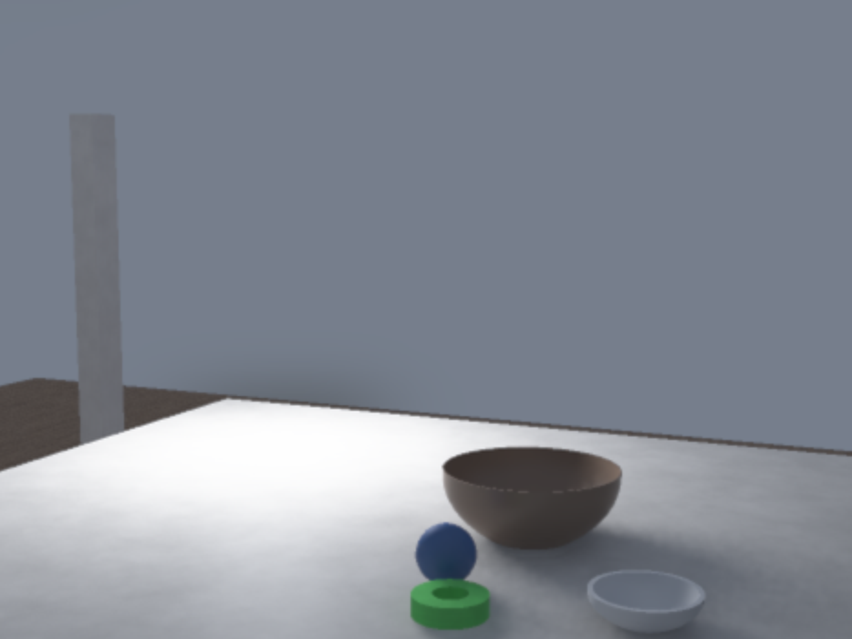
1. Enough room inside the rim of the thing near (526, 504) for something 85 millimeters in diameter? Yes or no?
Yes
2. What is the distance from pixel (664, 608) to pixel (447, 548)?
Approximately 197 millimeters
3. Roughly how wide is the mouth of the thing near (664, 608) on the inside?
Approximately 89 millimeters
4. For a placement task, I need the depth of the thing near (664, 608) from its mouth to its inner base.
Approximately 27 millimeters
